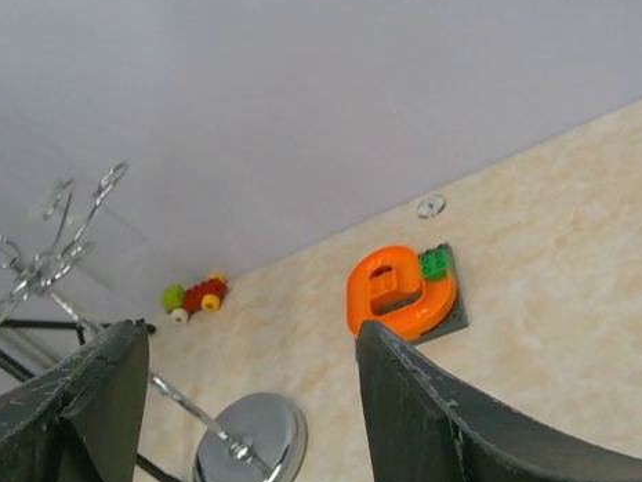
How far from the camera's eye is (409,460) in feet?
0.326

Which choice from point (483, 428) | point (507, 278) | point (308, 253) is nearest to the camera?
point (483, 428)

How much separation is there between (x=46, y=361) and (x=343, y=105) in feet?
2.473

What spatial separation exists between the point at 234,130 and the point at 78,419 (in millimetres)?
721

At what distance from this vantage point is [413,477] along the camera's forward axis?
0.097m

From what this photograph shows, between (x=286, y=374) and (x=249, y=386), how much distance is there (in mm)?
57

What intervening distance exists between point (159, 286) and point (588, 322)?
66.1 centimetres

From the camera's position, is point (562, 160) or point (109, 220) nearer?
point (562, 160)

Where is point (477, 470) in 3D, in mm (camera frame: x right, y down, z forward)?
(18, 26, 70)

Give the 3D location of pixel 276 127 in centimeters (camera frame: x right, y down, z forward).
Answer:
(-5.9, -14.7, 77.8)

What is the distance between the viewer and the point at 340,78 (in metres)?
0.730

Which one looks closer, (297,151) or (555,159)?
(555,159)

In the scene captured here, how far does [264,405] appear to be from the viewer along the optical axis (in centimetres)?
68.0

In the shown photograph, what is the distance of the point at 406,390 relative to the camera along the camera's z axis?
100 mm

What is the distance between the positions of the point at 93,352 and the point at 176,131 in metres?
0.712

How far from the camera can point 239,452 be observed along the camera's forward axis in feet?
2.092

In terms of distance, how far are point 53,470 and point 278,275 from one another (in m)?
0.812

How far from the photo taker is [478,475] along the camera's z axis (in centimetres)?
6.9

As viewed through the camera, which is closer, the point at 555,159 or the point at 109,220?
the point at 555,159

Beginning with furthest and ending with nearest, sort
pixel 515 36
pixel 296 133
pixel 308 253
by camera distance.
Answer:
pixel 308 253
pixel 296 133
pixel 515 36

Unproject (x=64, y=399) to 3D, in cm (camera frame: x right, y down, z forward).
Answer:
(-4.0, 2.5, 8.8)

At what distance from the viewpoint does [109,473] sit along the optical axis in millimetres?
106

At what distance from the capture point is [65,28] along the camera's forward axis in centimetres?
69.9
